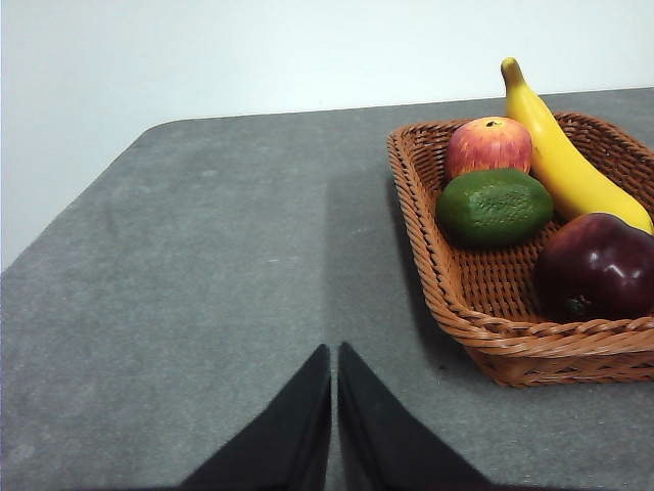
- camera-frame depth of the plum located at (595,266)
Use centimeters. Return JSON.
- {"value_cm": 24.4}
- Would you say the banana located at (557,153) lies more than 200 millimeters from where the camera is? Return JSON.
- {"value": true}
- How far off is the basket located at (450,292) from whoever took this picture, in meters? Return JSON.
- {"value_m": 0.227}
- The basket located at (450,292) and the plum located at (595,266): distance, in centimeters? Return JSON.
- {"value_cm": 8.2}
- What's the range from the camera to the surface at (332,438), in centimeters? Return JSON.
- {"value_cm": 23.5}
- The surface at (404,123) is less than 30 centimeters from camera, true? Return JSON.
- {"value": false}
